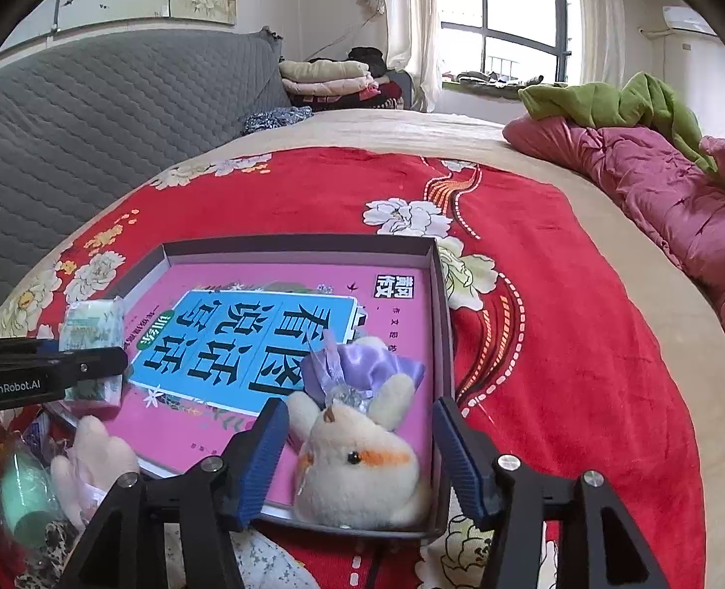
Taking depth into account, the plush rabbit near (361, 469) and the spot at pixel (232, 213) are 38.3cm apart.
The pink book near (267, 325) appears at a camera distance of 22.0cm.
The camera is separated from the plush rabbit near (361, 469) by 10.0cm.
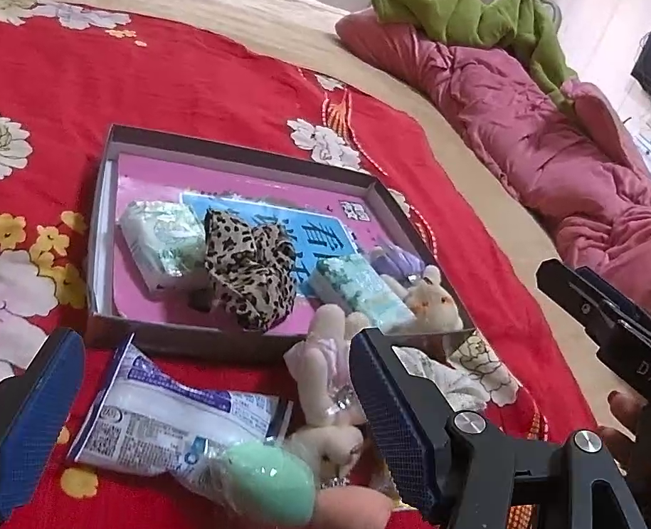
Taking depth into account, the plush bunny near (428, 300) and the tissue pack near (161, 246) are 21.6cm apart.
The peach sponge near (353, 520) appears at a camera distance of 20.6cm.
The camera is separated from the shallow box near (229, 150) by 41.9cm.
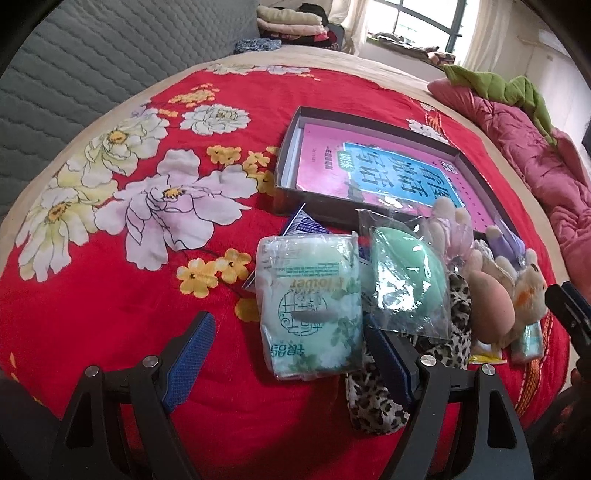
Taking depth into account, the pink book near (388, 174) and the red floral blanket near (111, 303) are 31.7cm apart.
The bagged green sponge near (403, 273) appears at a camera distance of 10.8cm.
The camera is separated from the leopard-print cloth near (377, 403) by 9.6cm.
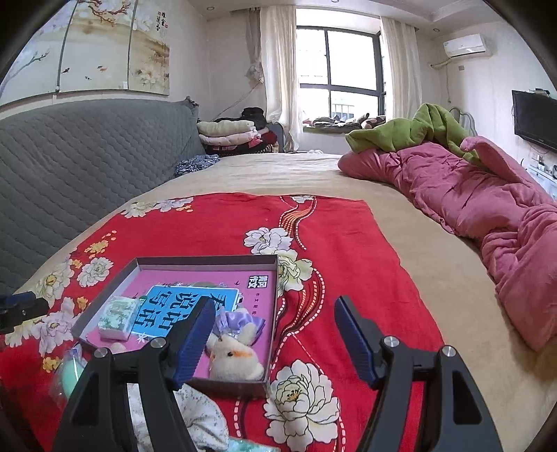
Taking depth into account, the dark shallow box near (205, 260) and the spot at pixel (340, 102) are 360.8cm apart.
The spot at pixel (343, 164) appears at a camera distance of 98.3cm.
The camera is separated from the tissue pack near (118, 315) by 23.6cm.
